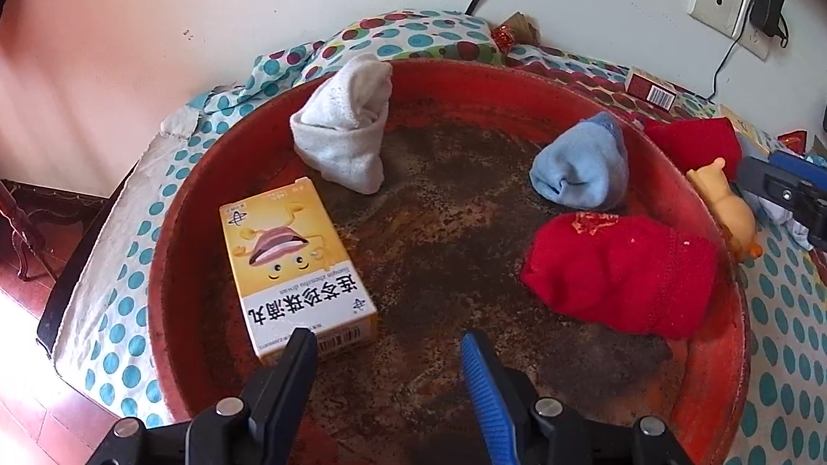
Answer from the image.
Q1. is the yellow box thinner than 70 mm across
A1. Yes

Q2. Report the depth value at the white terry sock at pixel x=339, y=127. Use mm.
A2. Roughly 178 mm

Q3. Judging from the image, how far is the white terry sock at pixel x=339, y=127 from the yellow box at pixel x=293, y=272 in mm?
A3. Roughly 78 mm

